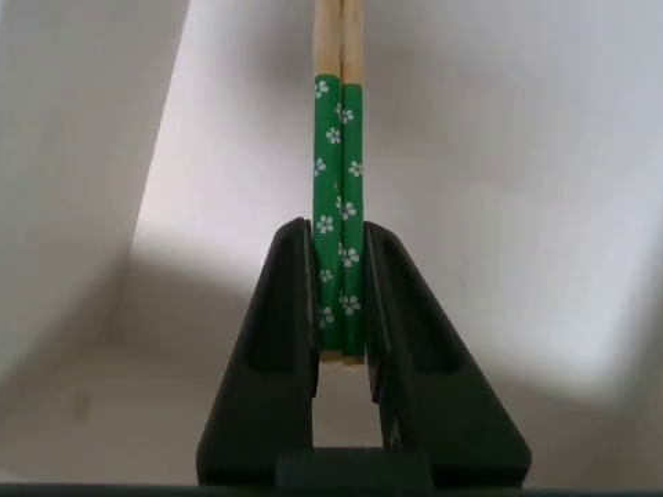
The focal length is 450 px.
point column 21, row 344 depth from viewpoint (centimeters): 21
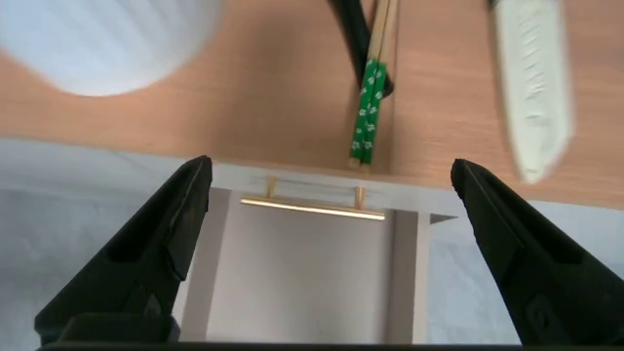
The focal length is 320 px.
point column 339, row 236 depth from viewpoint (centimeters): 60
